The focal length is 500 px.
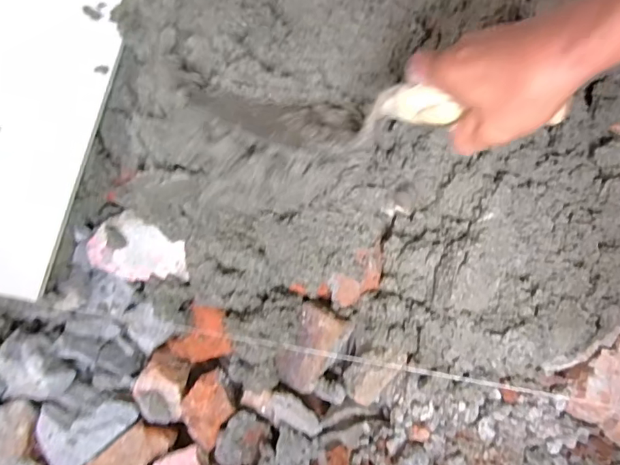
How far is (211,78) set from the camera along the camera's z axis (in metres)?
0.46

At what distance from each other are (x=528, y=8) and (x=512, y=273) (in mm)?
230

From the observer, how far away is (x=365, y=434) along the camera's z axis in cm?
41.9

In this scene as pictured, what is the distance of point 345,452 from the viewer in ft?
1.33

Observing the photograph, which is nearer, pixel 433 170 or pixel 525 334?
pixel 525 334

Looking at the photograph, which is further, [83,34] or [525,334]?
[83,34]

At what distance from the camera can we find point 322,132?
39.5cm

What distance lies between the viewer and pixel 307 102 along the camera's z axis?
45.1 centimetres

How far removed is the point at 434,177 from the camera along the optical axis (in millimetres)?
437

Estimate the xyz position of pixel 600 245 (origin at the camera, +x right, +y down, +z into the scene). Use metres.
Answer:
(0.255, 0.012, 0.419)

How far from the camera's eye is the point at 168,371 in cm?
43.8

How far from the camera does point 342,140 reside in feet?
1.26

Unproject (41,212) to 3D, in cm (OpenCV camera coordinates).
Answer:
(-23.6, -1.7, 45.4)

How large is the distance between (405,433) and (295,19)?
1.259 ft

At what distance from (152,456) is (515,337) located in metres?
0.32

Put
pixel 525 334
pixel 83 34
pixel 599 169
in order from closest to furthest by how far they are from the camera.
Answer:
pixel 525 334, pixel 599 169, pixel 83 34

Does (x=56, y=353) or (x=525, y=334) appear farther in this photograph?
(x=56, y=353)

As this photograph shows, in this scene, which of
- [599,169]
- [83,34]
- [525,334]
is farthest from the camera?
[83,34]

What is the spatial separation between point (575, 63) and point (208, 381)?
358 mm

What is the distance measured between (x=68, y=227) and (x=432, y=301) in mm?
327

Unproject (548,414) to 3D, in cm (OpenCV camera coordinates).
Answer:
(20.0, 15.2, 39.9)

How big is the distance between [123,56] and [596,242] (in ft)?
1.54

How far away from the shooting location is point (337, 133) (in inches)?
15.52
